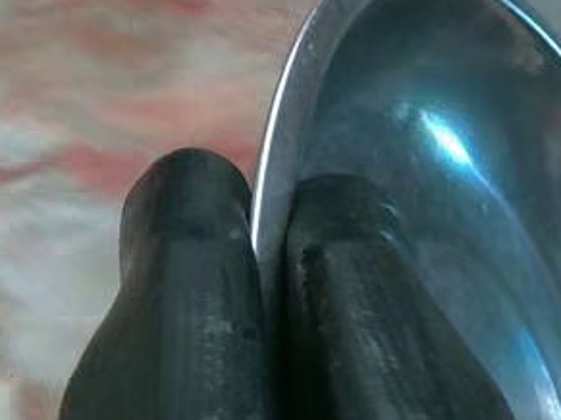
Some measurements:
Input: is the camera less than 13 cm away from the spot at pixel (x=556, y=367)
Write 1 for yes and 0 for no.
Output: 0
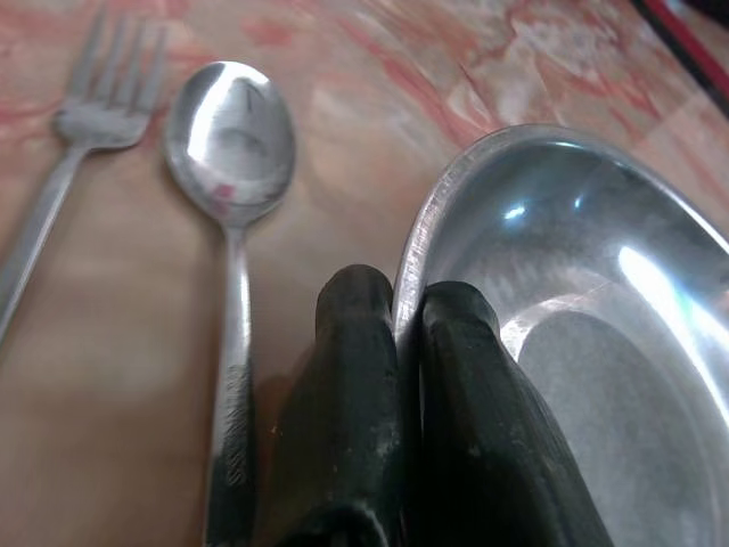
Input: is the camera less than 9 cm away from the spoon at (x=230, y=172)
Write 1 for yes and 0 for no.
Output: 0
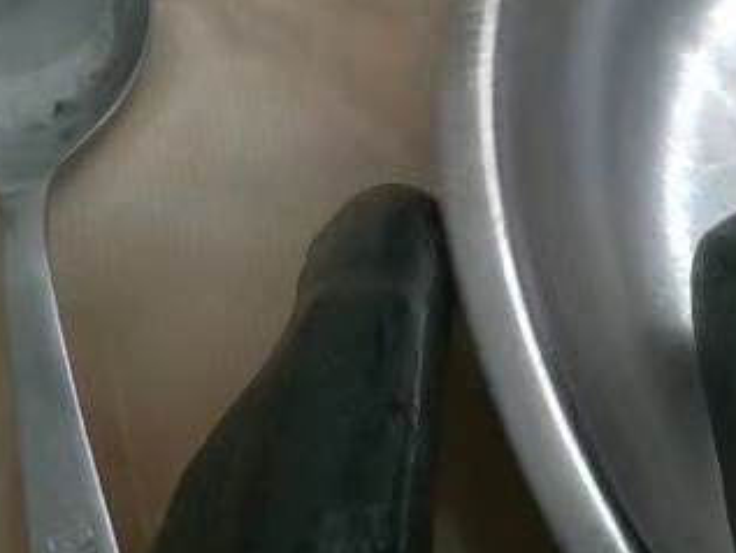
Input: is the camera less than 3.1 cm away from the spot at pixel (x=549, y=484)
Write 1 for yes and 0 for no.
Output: 0
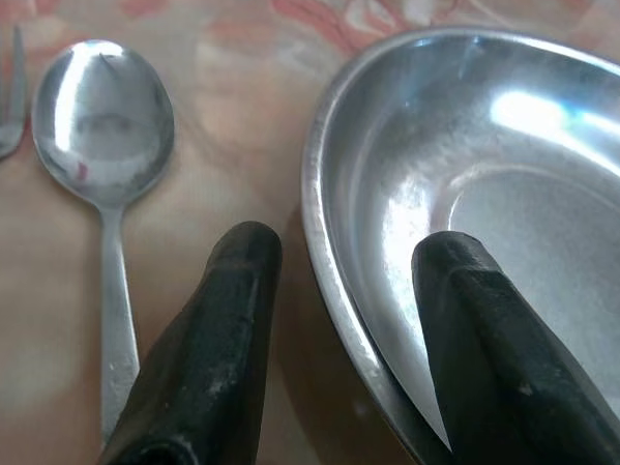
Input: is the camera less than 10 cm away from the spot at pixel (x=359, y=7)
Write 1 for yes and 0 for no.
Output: 0
